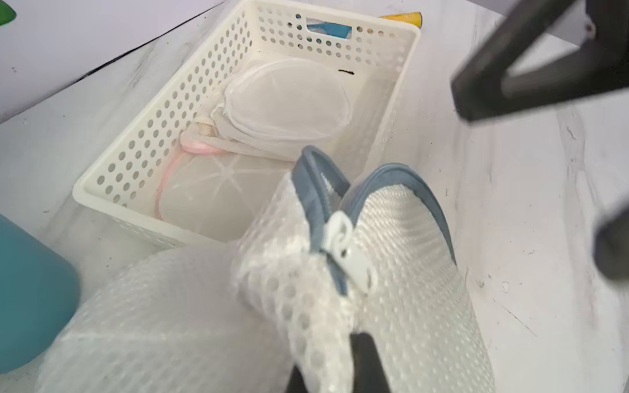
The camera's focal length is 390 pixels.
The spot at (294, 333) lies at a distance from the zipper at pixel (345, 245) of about 24 millimetres.
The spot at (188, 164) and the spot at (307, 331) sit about 408 millimetres from each other.
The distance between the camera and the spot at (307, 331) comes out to 83 millimetres.
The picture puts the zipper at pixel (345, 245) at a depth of 98 millimetres.
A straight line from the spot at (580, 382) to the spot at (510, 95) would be 325 millimetres long.
